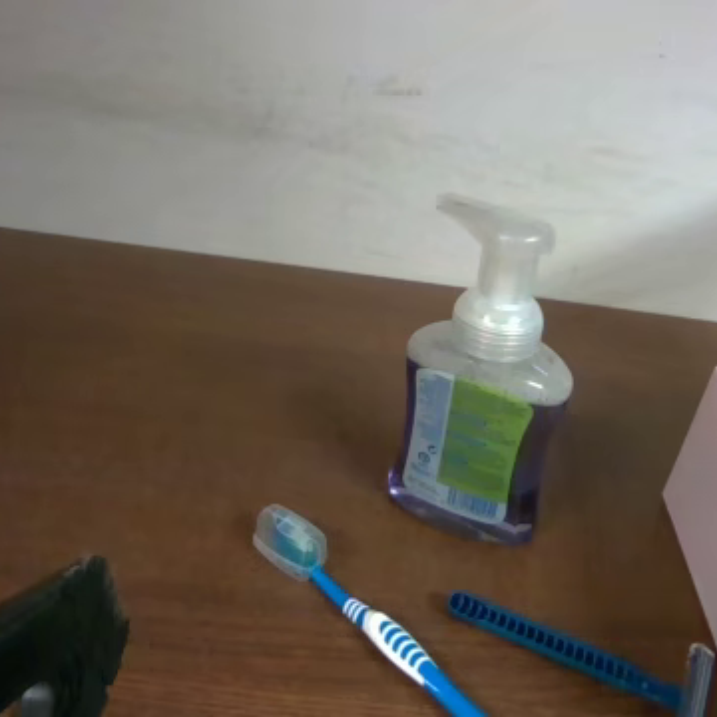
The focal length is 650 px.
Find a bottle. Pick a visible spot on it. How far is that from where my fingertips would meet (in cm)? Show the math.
Where the fingertips would meet: pixel (432, 588), depth ≈ 9.5 cm
Bottle: pixel (486, 377), depth ≈ 29.2 cm
Ahead = object depth − fingertip depth = 29.2 − 9.5 = 19.7 cm
Right of the fingertips ≈ 2.2 cm
Down from the fingertips ≈ -2.6 cm
Distance = √(ahead² + right² + down²) = √(19.7² + 2.2² + (-2.6)²) = 20.0 cm
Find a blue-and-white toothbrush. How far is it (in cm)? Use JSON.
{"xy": [287, 536], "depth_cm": 30.1}
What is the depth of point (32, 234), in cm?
60.9
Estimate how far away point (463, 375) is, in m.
0.293
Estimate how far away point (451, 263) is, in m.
0.623
